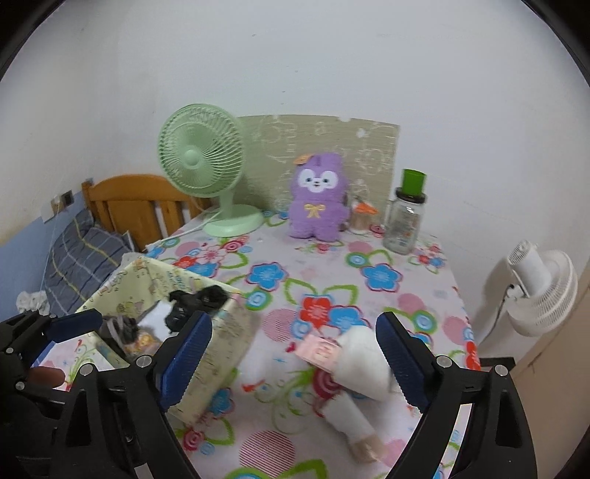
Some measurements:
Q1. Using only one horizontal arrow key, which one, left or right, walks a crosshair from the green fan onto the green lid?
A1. right

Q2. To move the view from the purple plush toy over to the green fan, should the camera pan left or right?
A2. left

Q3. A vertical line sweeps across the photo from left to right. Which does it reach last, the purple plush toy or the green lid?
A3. the green lid

